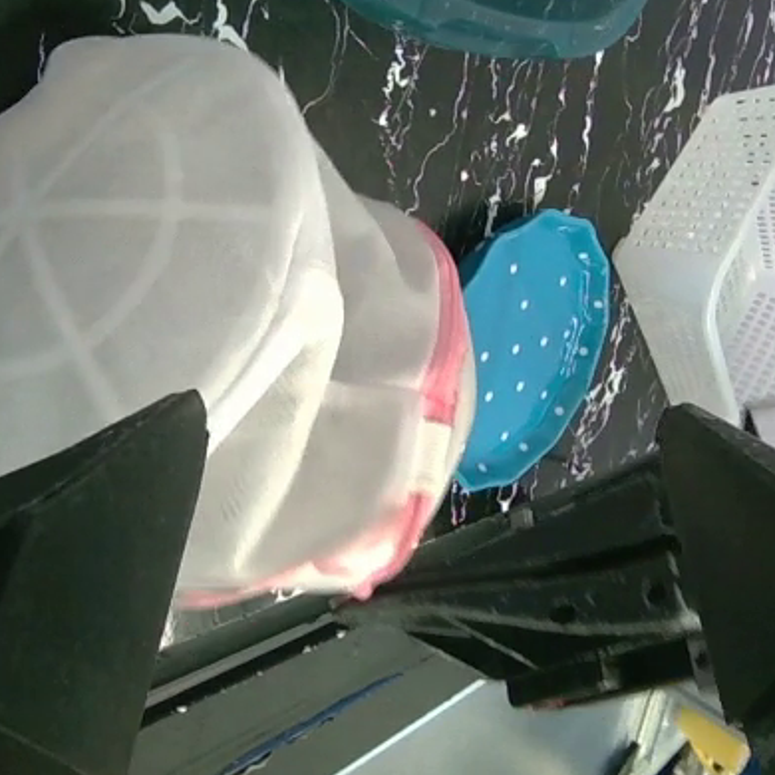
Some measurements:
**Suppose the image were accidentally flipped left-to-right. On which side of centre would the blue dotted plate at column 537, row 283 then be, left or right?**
Left.

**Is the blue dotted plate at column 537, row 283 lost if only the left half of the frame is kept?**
Yes.

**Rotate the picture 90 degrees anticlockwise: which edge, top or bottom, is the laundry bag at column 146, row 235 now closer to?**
Bottom.

